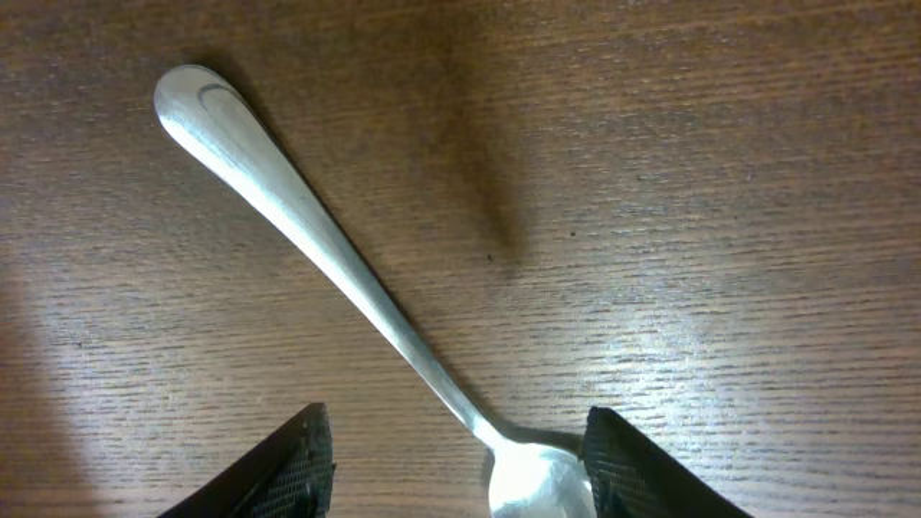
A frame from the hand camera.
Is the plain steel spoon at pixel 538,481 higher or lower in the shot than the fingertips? Lower.
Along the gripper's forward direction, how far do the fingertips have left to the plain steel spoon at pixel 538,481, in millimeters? About 32 millimeters.
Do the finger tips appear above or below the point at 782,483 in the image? Above.
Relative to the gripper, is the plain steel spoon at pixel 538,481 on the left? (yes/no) No.
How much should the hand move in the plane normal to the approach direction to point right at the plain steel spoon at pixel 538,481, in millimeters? Right by 26 millimeters, then down by 53 millimeters.
